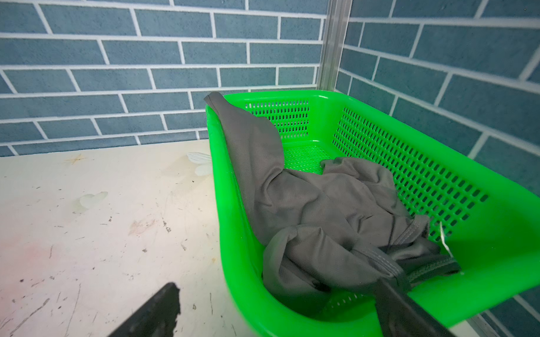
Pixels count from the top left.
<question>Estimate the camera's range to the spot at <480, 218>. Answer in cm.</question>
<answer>Around 18.8 centimetres</answer>
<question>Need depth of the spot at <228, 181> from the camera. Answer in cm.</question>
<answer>Around 17.2 centimetres</answer>
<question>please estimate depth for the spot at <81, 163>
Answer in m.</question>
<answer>Around 0.361 metres</answer>
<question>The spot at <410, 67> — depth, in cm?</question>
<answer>Around 29.1 centimetres</answer>
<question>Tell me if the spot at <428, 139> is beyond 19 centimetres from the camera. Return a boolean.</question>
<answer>True</answer>
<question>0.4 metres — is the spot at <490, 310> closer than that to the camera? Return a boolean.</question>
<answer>True</answer>
